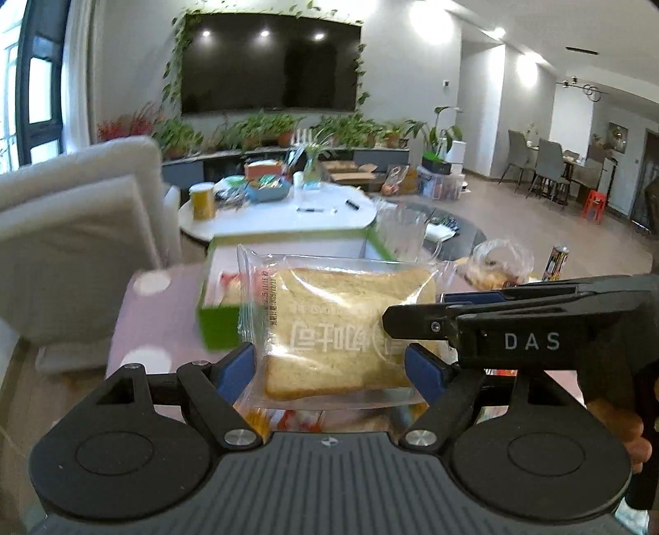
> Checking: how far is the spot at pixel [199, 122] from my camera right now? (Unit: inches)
~85.1 inches
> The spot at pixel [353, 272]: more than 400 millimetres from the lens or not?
No
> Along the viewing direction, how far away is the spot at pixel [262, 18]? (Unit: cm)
~186.7 centimetres
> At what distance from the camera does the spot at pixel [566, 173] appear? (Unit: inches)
~137.4 inches
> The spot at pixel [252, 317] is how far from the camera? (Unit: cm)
~14.9 centimetres
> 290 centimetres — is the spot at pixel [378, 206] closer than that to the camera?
Yes
